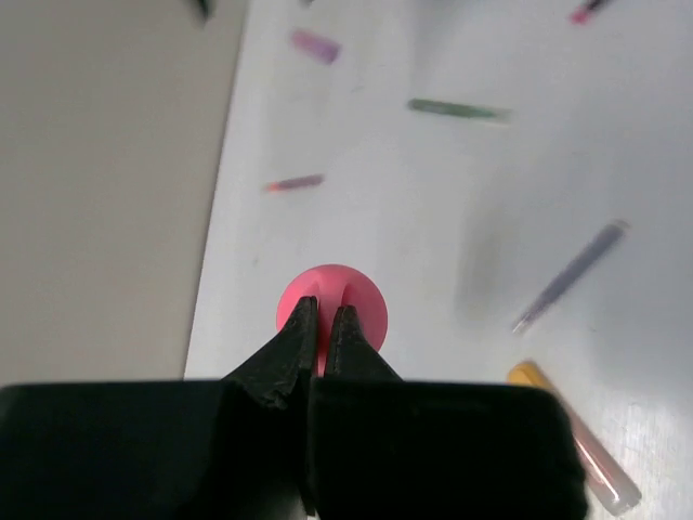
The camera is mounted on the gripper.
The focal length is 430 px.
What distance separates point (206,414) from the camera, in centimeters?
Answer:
3.4 centimeters
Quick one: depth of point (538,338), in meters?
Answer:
0.354 meters
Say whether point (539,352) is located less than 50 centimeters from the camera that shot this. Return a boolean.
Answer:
True
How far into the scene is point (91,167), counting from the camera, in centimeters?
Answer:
58.3 centimeters
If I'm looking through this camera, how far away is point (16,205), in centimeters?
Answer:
52.4 centimeters
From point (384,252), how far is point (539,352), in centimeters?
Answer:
18.9 centimeters
